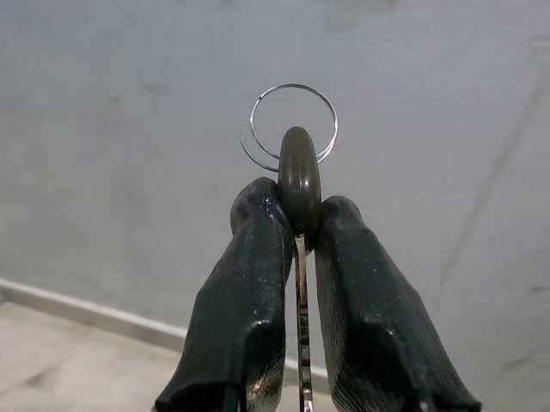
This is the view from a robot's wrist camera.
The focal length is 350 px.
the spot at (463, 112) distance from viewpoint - 16.8 inches
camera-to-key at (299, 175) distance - 3.6 inches
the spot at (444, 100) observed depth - 16.7 inches
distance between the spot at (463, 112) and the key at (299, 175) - 16.4 inches
